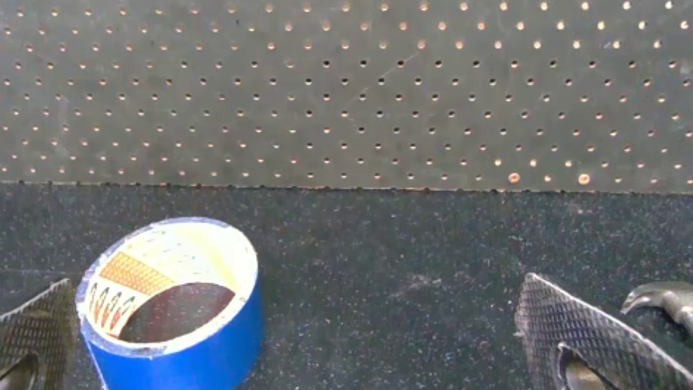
Does the tape seen at column 172, row 302 sit left of your fingertips?
Answer: yes
Seen from the wrist camera, is moving the hammer seen at column 689, row 302 toward the tape seen at column 172, row 302 a move to the right or to the left?
Answer: left
Does a 2 inches forward stroke of the gripper carry the fingertips past the hammer seen at column 689, row 302?
Answer: no
